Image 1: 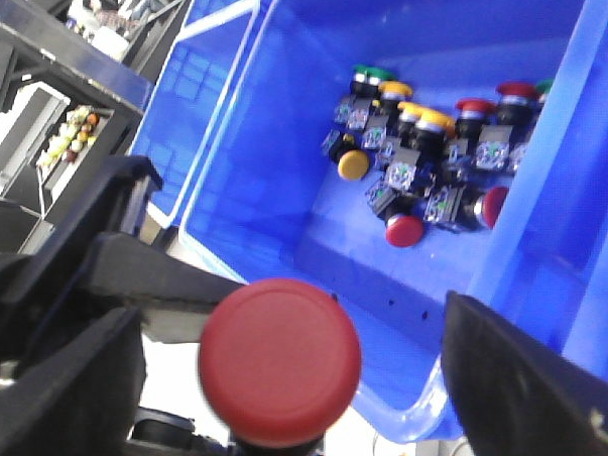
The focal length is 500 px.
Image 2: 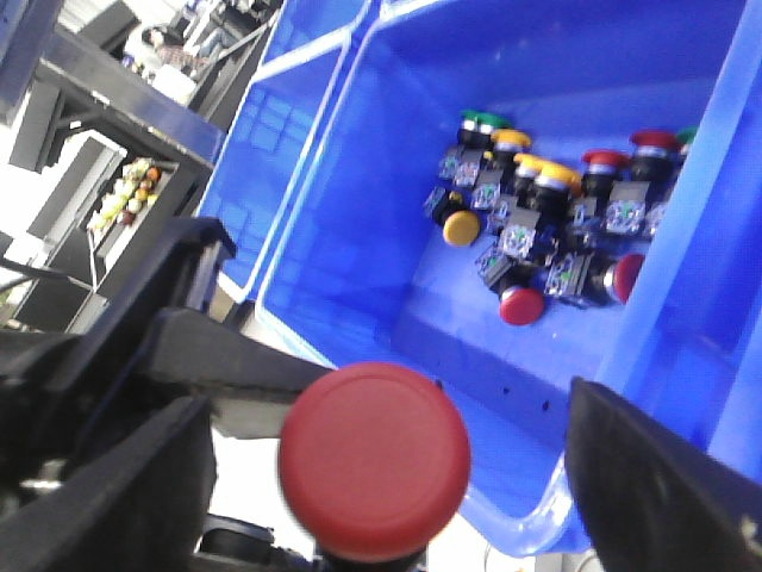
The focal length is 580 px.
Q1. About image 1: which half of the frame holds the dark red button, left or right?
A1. Right.

